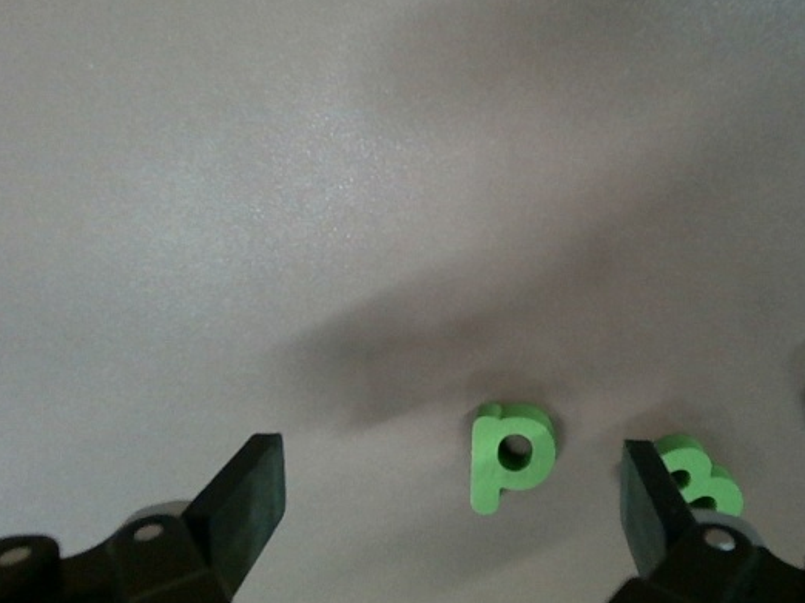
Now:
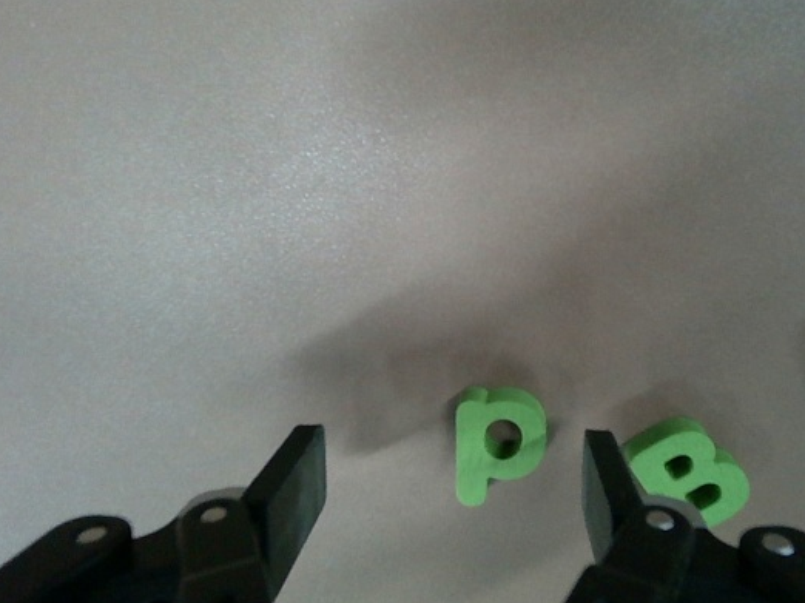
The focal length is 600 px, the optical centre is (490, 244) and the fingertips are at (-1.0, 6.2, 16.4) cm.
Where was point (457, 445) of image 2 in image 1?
[472, 456]
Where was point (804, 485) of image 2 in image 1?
[793, 499]
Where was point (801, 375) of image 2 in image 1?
[792, 396]
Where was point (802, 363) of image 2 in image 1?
[793, 385]
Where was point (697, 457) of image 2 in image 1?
[695, 471]
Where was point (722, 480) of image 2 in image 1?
[717, 493]
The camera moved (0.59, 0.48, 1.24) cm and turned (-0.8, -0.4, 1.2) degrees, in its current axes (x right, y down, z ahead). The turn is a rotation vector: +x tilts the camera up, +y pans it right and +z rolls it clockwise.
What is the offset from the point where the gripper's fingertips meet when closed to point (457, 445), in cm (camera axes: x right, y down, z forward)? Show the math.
Same point in image 1: (472, 456)
Lens distortion: small
Without the rotation = (472, 456) rotated by (0.8, 0.4, -1.2) degrees = (481, 447)
Parallax in x = 481 - 457 = 24 px
Pixels from centre = 481 - 490 = -9 px
Depth = (focal length * move right - pixels from centre * move ahead) / parallax = (600 * 0.59 - (-9) * 1.24) / 24 = (354 - (-11.16)) / 24 = 365.16 / 24 = 15.2 cm
Right of the camera = (x - centre x) * depth / focal length = (457 - 490) * 15.2 / 600 = -0.8 cm
Down from the camera = (y - centre y) * depth / focal length = (445 - 244) * 15.2 / 600 = 5.1 cm
Offset = (right, down, depth) - fingertips = (-0.8, 5.1, 15.2) - (-1.0, 6.2, 16.4) = (0.2, -1.1, -1.2) cm
If I closed now, would that point be between the fingertips? maybe
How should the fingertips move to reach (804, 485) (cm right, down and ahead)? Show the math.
Same point in image 1: (793, 499)
Lens distortion: small
Without the rotation = (793, 499) rotated by (0.8, 0.4, -1.2) degrees = (802, 484)
Parallax in x = 802 - 804 = -2 px, too small to triangulate
Depth: about 16.8 cm
Right of the camera = (x - centre x) * depth / focal length = (804 - 490) * 16.8 / 600 = 8.8 cm
Down from the camera = (y - centre y) * depth / focal length = (485 - 244) * 16.8 / 600 = 6.7 cm
Offset = (right, down, depth) - fingertips = (8.8, 6.7, 16.8) - (-1.0, 6.2, 16.4) = (9.8, 0.5, 0.4) cm
If I closed now, would that point be between the fingertips? no
